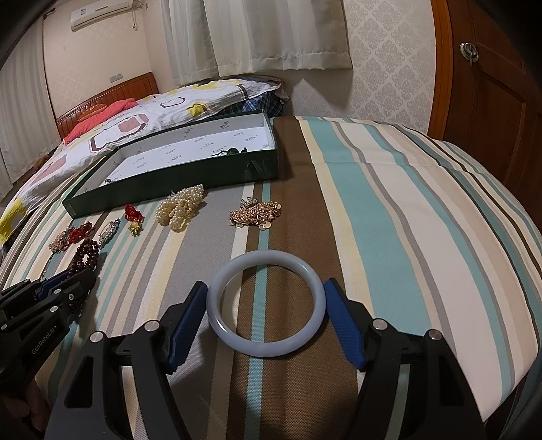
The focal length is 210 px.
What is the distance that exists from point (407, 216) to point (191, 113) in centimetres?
81.3

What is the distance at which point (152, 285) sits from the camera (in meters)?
0.14

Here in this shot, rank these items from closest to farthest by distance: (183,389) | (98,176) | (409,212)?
(183,389) → (409,212) → (98,176)

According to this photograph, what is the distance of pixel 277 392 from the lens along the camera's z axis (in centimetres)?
8.2

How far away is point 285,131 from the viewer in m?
0.33

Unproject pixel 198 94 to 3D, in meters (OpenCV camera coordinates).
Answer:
(-0.301, -0.631, 0.763)

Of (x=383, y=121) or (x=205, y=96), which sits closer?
(x=383, y=121)

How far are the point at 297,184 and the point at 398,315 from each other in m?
0.15

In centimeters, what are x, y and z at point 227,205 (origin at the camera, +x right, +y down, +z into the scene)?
(-3.5, -2.6, 19.6)

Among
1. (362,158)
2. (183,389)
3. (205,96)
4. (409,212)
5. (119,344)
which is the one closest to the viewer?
(119,344)

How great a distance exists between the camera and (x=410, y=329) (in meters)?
0.09

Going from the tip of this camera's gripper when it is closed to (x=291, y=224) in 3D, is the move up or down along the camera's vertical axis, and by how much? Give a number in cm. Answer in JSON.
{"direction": "up", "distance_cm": 4.3}

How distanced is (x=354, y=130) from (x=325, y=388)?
0.37 meters

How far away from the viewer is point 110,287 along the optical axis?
13.6 centimetres

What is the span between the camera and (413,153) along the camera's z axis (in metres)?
0.25

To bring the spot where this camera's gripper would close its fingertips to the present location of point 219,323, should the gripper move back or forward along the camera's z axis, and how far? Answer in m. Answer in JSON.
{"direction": "back", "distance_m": 0.026}

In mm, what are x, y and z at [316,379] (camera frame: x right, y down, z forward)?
(27, 76, 85)

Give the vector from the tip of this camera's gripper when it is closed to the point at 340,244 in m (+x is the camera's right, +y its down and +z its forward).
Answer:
(0.055, -0.027, 0.017)

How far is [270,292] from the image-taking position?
0.414ft

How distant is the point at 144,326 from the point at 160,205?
0.466 feet

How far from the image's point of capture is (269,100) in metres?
0.84

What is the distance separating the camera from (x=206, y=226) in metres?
0.18

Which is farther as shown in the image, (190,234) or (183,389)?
(190,234)

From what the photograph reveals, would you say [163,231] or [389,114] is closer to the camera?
[163,231]

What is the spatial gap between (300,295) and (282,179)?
0.13 metres

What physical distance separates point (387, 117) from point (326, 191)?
0.72m

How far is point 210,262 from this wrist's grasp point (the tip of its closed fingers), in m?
0.05
